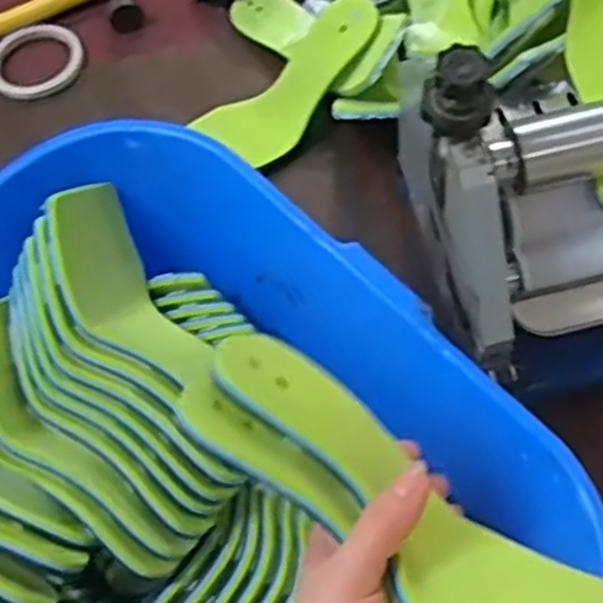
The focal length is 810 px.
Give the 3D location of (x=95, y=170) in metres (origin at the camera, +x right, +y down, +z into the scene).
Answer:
(-0.150, -0.095, 0.617)

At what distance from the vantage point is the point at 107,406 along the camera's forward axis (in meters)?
0.572

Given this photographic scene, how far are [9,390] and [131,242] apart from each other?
5.45 inches

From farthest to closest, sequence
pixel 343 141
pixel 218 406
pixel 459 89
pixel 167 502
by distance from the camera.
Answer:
1. pixel 343 141
2. pixel 167 502
3. pixel 459 89
4. pixel 218 406

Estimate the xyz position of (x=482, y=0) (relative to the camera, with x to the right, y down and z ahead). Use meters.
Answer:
(0.168, -0.278, 0.756)

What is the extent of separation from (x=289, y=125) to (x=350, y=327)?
0.923 feet

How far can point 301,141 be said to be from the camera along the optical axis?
78.4 centimetres

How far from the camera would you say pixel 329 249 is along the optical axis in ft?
1.813

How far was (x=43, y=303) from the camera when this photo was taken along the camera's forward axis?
1.888 feet

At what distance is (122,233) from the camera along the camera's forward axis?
62.1 centimetres

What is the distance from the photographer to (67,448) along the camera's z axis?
1.902 feet

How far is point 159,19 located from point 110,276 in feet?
1.257

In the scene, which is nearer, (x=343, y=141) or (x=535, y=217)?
(x=535, y=217)

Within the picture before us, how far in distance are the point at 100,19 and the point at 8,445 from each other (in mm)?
479

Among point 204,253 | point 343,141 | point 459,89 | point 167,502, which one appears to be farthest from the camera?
point 343,141

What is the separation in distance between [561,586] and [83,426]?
355 millimetres

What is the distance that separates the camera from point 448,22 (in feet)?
2.496

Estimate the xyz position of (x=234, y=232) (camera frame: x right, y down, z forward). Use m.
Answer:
(-0.048, -0.050, 0.607)

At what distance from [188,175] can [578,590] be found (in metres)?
0.392

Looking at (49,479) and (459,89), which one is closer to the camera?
(459,89)

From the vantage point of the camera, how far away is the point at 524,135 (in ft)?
1.700

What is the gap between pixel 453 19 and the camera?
759 millimetres

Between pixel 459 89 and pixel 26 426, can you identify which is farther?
pixel 26 426
